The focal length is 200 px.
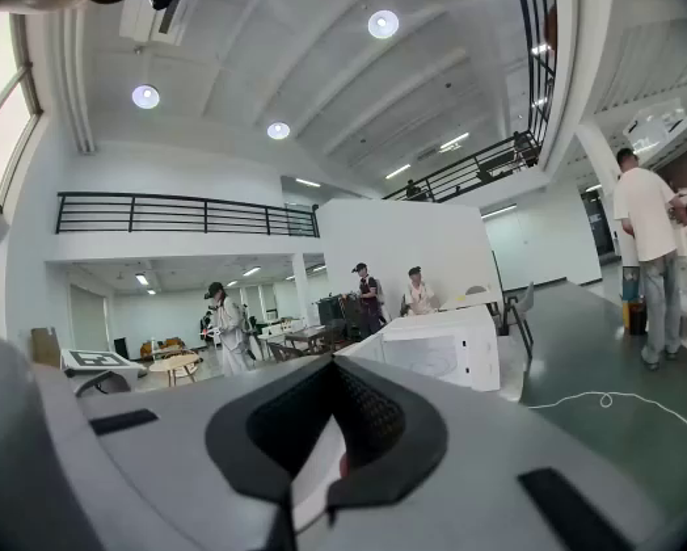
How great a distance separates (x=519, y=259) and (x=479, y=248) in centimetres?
251.5

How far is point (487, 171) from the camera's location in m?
3.801

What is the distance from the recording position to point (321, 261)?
5.828m

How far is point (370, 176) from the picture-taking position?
7132mm

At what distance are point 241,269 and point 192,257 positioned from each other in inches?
59.48

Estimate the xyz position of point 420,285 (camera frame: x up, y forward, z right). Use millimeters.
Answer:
(-166, 3079, 1231)

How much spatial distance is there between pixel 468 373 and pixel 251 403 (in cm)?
77.0

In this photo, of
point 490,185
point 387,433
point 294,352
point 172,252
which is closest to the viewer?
point 387,433

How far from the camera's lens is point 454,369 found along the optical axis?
671 millimetres

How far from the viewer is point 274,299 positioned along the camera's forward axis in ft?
20.618

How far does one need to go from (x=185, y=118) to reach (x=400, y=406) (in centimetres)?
636.0

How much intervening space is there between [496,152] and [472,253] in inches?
119.25

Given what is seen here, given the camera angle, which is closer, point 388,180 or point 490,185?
point 490,185

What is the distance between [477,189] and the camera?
389.5cm

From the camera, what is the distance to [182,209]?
10.696ft

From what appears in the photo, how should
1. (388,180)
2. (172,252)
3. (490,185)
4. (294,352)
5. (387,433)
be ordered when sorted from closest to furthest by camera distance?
(387,433) → (294,352) → (172,252) → (490,185) → (388,180)

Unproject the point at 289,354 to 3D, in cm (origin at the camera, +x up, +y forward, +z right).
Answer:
(-108.2, 254.7, -72.9)

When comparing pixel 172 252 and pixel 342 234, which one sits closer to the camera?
pixel 172 252

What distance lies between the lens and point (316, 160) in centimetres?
570.0

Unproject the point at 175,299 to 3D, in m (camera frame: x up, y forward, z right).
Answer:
(-0.815, 4.922, -5.113)

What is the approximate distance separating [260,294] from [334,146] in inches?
206.82

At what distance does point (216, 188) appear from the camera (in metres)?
3.784

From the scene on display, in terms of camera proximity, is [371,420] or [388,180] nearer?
[371,420]
